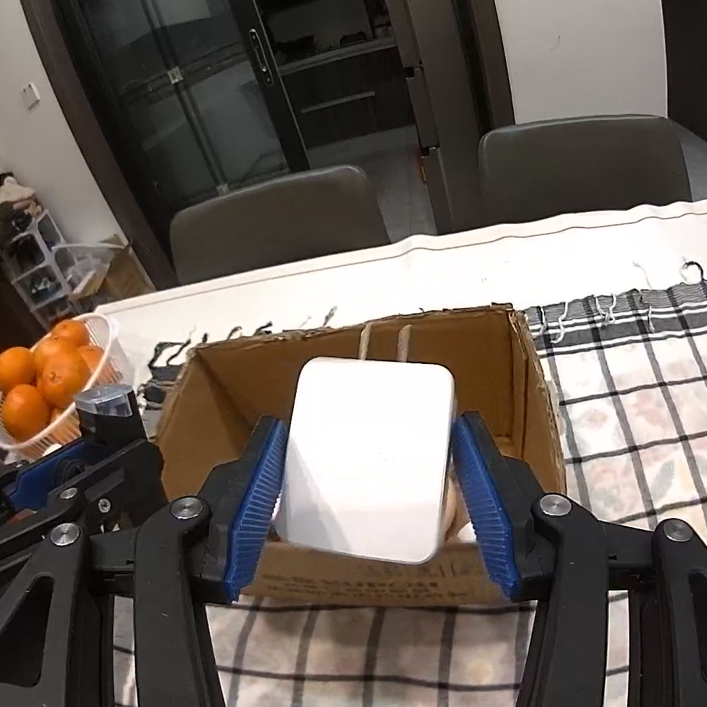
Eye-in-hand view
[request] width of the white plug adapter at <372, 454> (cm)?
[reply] Just about 4.3 centimeters.
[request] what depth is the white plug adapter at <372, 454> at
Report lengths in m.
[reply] Somewhere near 0.107 meters.
